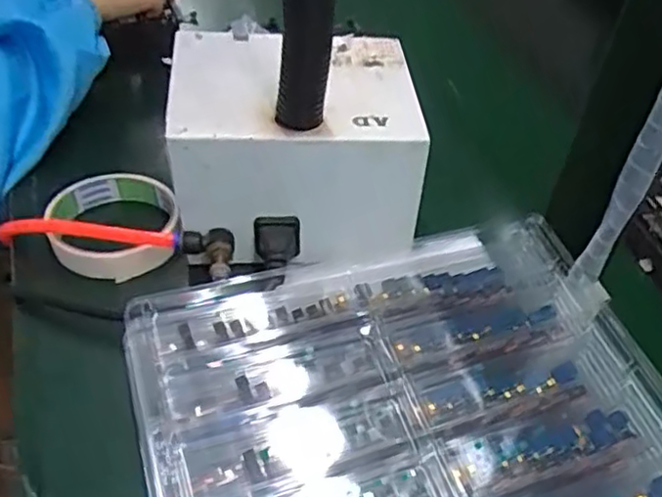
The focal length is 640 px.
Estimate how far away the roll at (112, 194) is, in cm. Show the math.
Endpoints: (43, 216), (180, 216)
Actual size: about 9.4 cm
Size in the image = 180 - 43 = 137 px
Distance from the camera = focal length * actual size / size in the image = 640 * 9.4 / 137 = 43.9 cm
